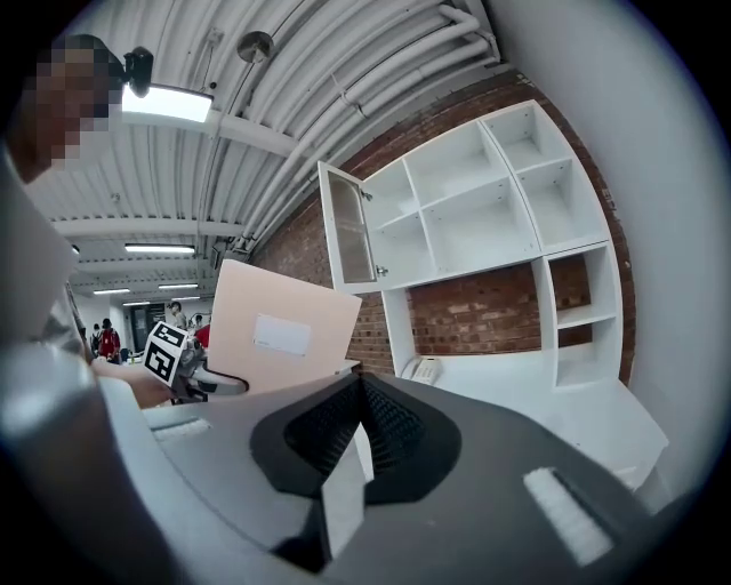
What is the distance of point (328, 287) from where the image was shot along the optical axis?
161.0 cm

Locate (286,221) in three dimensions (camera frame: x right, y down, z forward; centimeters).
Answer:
(-109.6, -93.7, 215.3)

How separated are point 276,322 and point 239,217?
313.2 centimetres

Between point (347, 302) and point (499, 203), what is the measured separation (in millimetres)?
896

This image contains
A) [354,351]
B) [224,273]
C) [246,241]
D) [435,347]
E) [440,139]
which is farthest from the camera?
[246,241]

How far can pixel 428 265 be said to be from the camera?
0.933 m

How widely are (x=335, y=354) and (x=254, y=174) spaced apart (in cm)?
234.1

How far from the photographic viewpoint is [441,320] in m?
0.967

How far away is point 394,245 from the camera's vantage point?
3.329 ft

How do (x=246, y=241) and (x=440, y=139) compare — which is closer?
(x=440, y=139)

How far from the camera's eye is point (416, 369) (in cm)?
86.2

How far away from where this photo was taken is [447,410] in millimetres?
62

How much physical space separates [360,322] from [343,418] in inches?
51.37

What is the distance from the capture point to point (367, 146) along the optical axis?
4.046 feet

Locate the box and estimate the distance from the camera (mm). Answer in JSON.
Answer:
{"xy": [274, 331], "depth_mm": 248}

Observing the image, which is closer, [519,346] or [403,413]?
[403,413]

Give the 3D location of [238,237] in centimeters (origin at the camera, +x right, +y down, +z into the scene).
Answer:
(-223.4, -91.7, 255.0)

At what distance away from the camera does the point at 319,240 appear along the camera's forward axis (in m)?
1.667
